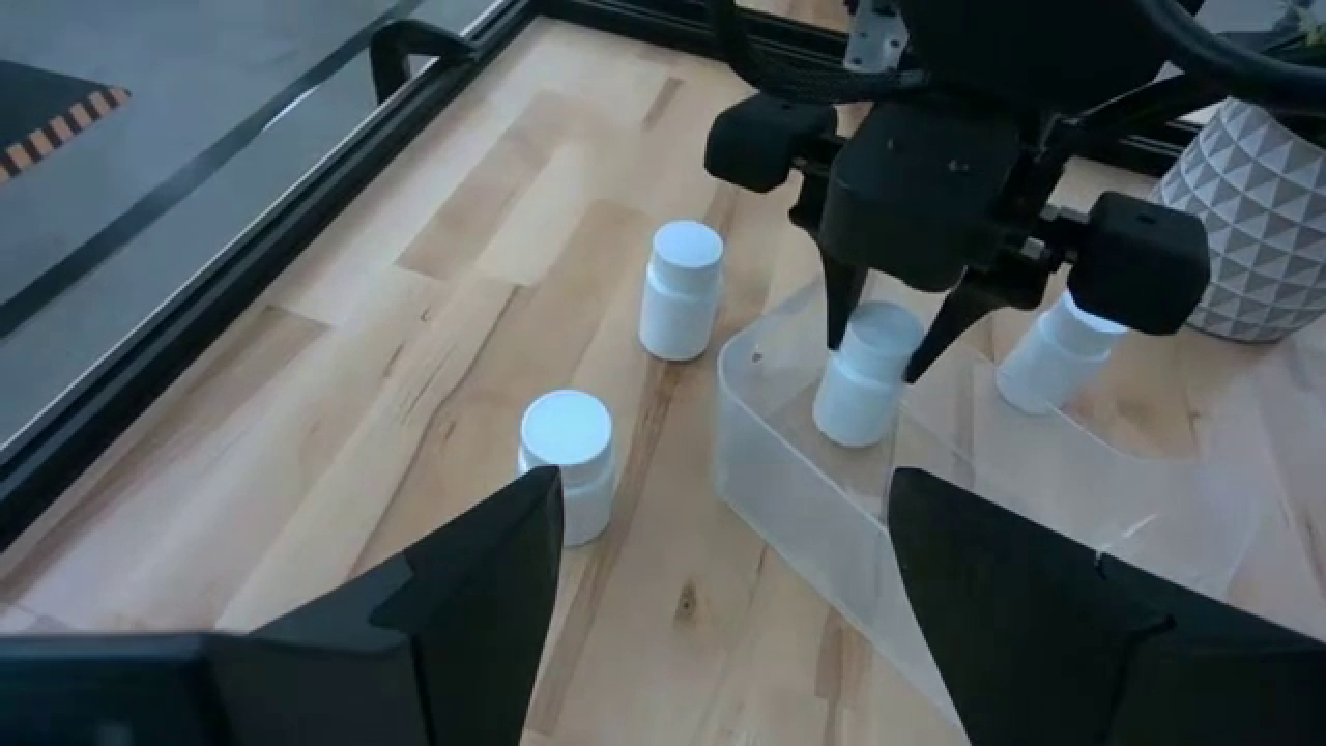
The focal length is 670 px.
Question: Could you tell me the width of the white pill bottle at <865, 378>? Measure in meters.
Answer: I'd estimate 0.040 m.

Question: Depth estimate for the white pill bottle at <865, 378>, please. Measure in meters.
Answer: Its depth is about 0.340 m.

